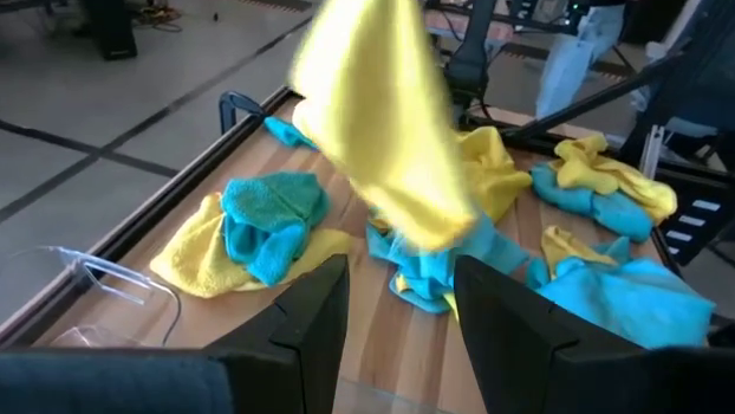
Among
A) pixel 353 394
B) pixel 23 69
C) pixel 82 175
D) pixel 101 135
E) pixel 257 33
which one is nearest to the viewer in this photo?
pixel 353 394

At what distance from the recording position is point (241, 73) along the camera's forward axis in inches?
118.13

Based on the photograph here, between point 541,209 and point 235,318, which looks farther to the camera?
point 541,209

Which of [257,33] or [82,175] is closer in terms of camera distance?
[82,175]

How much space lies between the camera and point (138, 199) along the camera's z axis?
179.9 centimetres

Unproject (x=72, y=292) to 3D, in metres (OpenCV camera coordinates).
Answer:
(-0.326, 0.095, 0.421)

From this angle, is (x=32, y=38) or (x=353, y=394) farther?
(x=32, y=38)

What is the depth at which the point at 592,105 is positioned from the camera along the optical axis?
2.338 feet

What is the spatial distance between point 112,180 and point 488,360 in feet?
7.266

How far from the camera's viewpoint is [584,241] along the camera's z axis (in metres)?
0.597

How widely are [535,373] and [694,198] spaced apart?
94.1 centimetres

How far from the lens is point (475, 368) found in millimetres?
90

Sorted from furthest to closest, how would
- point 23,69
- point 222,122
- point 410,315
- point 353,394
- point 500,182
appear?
1. point 23,69
2. point 222,122
3. point 500,182
4. point 410,315
5. point 353,394

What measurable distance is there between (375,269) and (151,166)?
1895 millimetres

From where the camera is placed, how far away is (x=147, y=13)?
3744 millimetres

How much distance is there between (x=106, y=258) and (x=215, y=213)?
0.440 ft

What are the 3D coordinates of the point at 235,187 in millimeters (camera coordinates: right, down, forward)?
(-163, -24, 474)

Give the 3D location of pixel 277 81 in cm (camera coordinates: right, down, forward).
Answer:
(-70.0, -97.3, 296.2)

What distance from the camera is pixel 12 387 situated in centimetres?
3.6

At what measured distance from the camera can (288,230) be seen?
451 mm

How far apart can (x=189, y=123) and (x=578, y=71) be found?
218.3 cm

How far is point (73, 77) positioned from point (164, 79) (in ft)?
1.895

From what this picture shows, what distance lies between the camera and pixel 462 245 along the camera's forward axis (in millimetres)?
475
